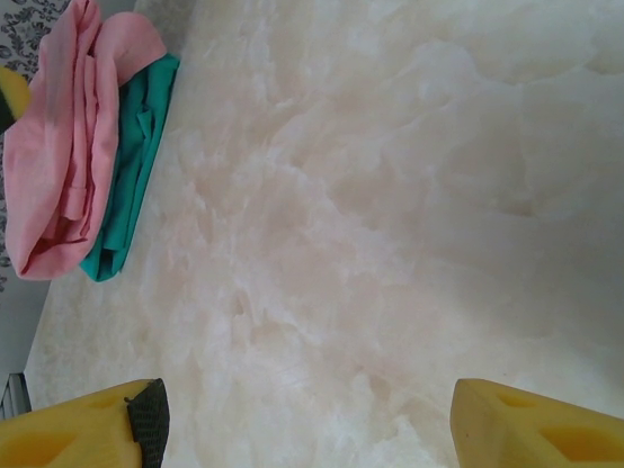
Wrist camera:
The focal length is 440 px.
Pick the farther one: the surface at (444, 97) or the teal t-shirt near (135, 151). That would be the teal t-shirt near (135, 151).
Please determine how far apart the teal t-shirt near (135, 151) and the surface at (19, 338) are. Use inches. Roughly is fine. approx 15 in
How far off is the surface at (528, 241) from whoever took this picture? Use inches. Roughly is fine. That's 5 in.
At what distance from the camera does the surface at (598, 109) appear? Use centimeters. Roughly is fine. Roughly 12 cm.
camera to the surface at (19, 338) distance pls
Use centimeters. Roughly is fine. 57 cm, roughly.
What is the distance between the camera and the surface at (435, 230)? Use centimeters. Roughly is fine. 15 cm from the camera.
